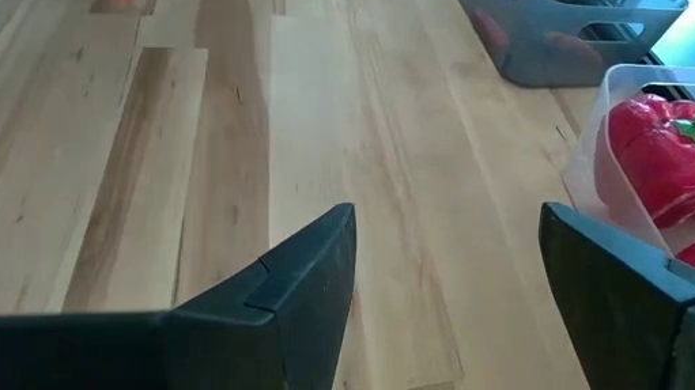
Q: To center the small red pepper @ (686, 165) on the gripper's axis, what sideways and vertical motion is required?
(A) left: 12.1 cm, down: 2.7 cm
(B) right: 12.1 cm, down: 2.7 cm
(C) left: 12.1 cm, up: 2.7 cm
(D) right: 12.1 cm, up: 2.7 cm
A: B
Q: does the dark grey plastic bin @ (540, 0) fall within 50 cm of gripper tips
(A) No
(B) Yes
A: B
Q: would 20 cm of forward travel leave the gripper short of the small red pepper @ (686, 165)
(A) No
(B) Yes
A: A
